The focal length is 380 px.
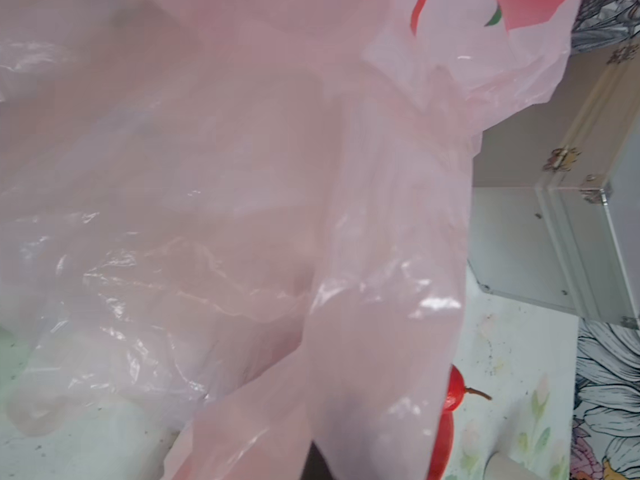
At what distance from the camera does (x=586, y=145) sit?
311 mm

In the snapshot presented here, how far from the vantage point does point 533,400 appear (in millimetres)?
572

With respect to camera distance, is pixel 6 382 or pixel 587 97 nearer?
pixel 6 382

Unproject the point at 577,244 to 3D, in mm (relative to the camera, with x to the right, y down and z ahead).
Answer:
(229, 3, 319)

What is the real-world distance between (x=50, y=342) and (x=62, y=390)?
2.9 centimetres

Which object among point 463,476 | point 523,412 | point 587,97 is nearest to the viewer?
point 587,97

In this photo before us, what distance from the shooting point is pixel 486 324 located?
0.485 m

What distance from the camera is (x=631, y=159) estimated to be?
0.298 meters

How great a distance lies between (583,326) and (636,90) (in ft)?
1.717

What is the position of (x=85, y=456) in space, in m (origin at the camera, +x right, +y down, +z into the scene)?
(-0.141, 0.121, 0.250)

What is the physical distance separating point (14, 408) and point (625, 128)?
46.9 cm

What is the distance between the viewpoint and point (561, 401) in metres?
0.629

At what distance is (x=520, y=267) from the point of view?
395 millimetres

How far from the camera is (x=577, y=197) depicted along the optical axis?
29.0cm

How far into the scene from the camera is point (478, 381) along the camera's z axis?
485mm

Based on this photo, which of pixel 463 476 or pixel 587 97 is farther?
pixel 463 476

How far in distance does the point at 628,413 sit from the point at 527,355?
287 mm

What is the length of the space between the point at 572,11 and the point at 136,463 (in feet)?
1.122

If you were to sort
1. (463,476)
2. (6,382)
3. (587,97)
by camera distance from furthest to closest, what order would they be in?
(463,476) > (587,97) > (6,382)

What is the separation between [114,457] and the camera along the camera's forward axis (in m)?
0.259

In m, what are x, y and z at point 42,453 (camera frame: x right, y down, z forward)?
(-0.157, 0.113, 0.238)

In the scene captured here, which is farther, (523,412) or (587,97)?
(523,412)

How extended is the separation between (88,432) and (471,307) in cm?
39.2
